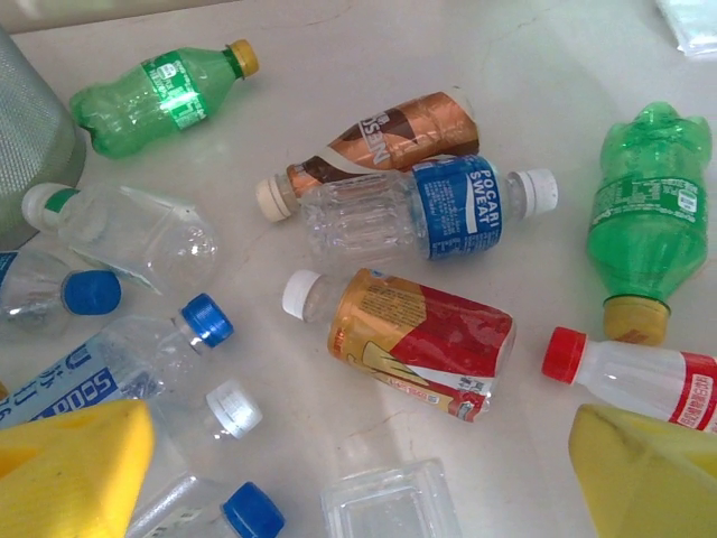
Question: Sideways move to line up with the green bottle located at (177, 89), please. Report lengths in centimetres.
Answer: 15.3 left

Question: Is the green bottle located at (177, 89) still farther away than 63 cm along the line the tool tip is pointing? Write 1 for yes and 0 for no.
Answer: 0

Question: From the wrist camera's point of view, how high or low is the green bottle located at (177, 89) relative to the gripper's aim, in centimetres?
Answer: 4.2 up

